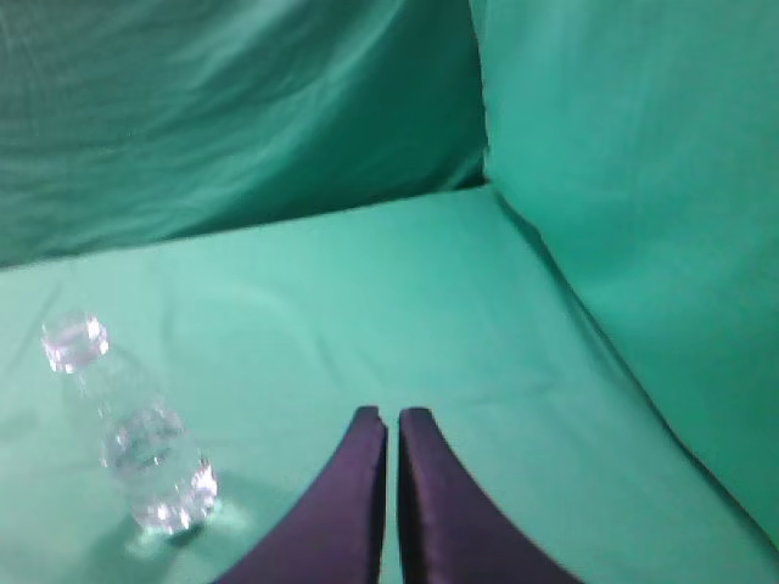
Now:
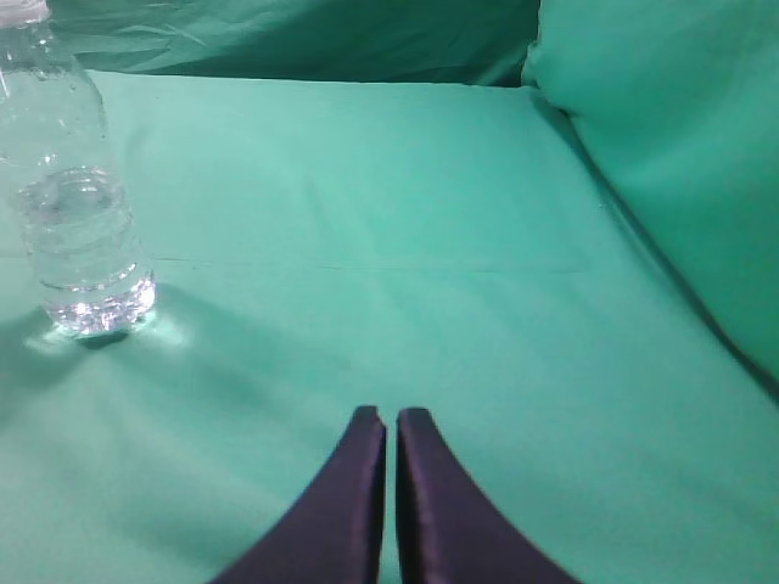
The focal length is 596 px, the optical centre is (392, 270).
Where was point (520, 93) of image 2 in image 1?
[484, 193]
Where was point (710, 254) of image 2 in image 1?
[652, 370]
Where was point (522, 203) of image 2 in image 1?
[500, 323]
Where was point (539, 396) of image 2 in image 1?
[535, 524]
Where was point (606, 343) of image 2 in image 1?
[584, 460]
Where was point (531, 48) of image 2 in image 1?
[486, 152]
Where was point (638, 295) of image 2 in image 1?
[605, 404]
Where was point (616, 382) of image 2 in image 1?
[595, 499]
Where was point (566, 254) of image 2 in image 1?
[543, 372]
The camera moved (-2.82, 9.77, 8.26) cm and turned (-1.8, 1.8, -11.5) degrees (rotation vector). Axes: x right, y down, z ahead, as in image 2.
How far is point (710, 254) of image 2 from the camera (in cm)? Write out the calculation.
In image 1: (652, 370)
Lens distortion: small
Without the rotation = (652, 370) rotated by (1.8, -1.8, 11.5) degrees = (606, 397)
Shift in y = 397 − 254 = 143 px
Pixels from centre = 397 − 270 = 127 px
Depth = (focal length × move down − pixels from centre × move ahead) ÷ shift = (596 × 9.77 − 127 × 8.26) ÷ 143 = (5822.92 − 1049.02) ÷ 143 = 4773.9 ÷ 143 = 33.4 cm
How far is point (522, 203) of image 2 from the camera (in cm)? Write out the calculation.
In image 1: (500, 323)
Lens distortion: small
Without the rotation = (500, 323) rotated by (1.8, -1.8, 11.5) degrees = (470, 323)
Shift in y = 323 − 203 = 120 px
Pixels from centre = 323 − 270 = 53 px
Depth = (focal length × move down − pixels from centre × move ahead) ÷ shift = (596 × 9.77 − 53 × 8.26) ÷ 120 = (5822.92 − 437.78) ÷ 120 = 5385.14 ÷ 120 = 44.9 cm
